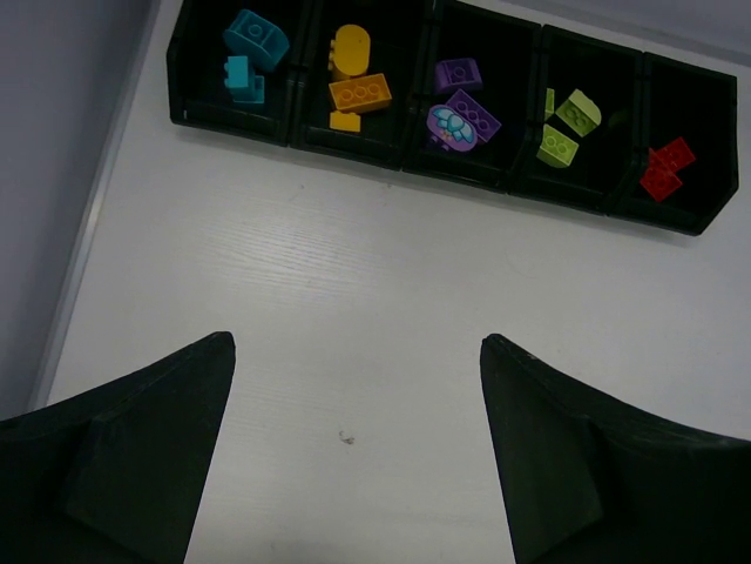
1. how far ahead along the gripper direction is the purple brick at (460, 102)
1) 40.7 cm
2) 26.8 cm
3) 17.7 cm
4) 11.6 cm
1)
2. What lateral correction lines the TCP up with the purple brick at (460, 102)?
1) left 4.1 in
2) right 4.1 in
2)
